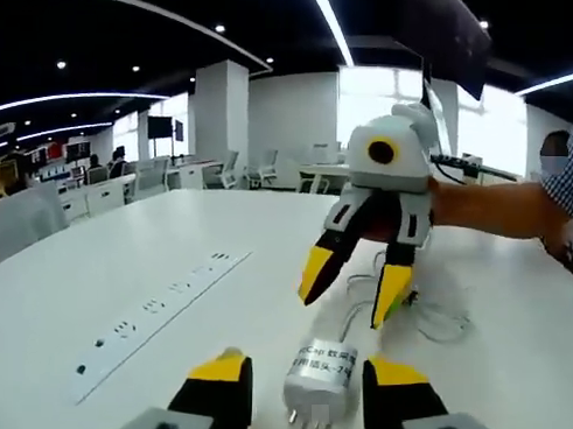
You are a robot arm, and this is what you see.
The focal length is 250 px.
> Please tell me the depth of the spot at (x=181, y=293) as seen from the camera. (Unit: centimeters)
Approx. 24cm
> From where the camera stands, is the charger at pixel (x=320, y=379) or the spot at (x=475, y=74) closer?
The charger at pixel (x=320, y=379)
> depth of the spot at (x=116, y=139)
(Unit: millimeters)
Approx. 5448mm
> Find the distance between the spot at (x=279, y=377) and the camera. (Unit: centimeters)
Approx. 14cm
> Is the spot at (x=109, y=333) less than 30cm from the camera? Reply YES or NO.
YES
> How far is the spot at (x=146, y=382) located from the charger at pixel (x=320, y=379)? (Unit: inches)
Approx. 5in
